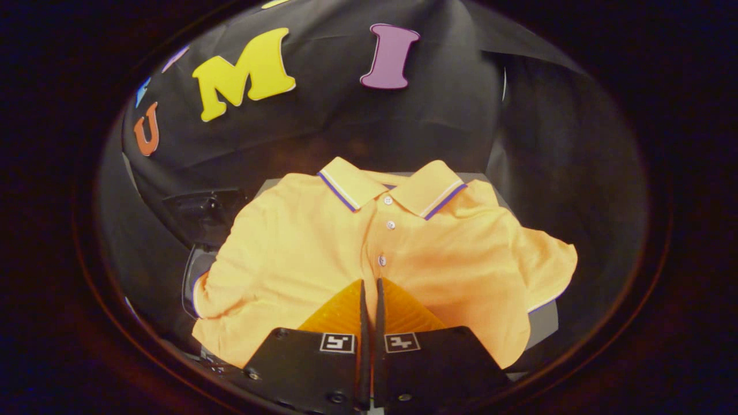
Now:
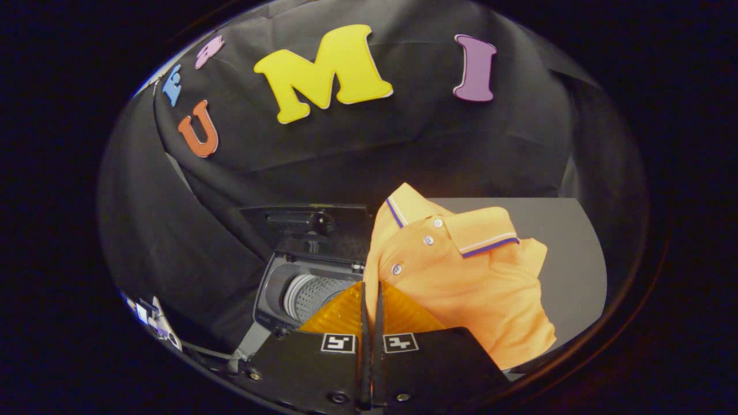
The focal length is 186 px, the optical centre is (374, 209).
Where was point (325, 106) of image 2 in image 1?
[238, 103]
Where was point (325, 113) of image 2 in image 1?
[239, 110]
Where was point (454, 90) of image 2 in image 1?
[361, 79]
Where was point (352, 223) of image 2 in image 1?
[233, 208]
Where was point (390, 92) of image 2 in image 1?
[292, 86]
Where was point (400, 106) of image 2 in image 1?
[307, 99]
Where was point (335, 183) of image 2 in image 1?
[251, 176]
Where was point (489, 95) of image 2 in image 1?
[402, 82]
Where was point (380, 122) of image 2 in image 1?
[287, 115]
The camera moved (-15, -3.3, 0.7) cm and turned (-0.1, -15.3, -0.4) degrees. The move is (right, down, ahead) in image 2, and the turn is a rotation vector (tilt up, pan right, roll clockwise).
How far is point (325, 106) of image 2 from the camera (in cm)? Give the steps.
In image 1: (238, 103)
Lens distortion: too large to triangulate
Depth ≈ 43.6 cm
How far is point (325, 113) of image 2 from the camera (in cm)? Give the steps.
In image 1: (239, 110)
Lens distortion: too large to triangulate
Depth ≈ 45.7 cm
